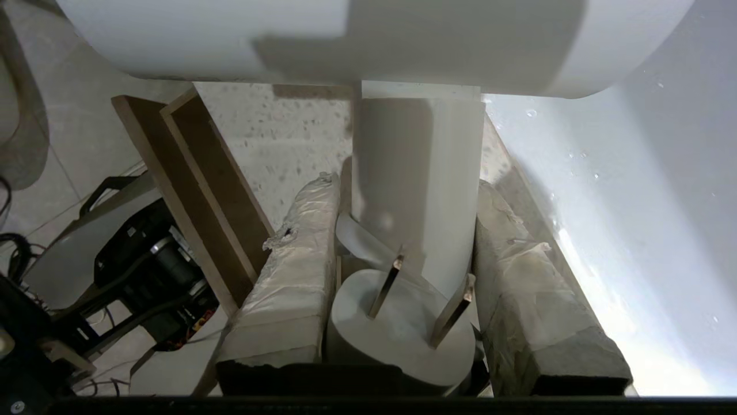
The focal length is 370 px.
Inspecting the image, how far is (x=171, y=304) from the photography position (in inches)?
36.45

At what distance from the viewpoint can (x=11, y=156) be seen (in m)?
1.195

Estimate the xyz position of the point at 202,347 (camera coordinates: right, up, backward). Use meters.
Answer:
(-0.430, -0.352, -0.935)

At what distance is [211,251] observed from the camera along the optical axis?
2.097 ft

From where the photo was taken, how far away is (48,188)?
120.8 cm

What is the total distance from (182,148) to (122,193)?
1.031ft

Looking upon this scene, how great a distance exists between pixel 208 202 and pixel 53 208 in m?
0.905

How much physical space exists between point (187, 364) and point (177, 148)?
22.37 inches

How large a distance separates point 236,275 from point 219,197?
16.1 cm

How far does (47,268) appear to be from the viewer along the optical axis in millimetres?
926

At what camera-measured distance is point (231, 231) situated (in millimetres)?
698

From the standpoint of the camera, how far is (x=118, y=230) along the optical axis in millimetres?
908

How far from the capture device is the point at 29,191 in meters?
1.208

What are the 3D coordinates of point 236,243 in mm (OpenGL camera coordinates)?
(-255, -65, -696)

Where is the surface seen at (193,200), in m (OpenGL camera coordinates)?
(-0.326, 0.014, -0.674)

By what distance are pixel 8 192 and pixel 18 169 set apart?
3.24 inches

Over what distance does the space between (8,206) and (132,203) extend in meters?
0.698

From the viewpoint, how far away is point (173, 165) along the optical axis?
2.253ft
